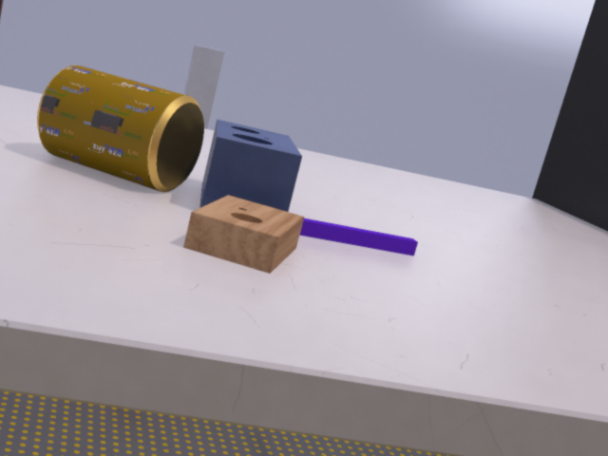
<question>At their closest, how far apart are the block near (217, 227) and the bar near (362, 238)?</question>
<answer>4.2 centimeters</answer>
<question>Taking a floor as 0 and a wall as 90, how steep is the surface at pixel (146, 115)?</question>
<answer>59 deg</answer>
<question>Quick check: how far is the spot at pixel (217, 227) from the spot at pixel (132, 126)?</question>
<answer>15.1 centimeters</answer>
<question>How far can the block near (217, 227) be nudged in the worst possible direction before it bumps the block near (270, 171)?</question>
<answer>2.8 centimeters</answer>
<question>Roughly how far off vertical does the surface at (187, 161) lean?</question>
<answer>0 deg</answer>
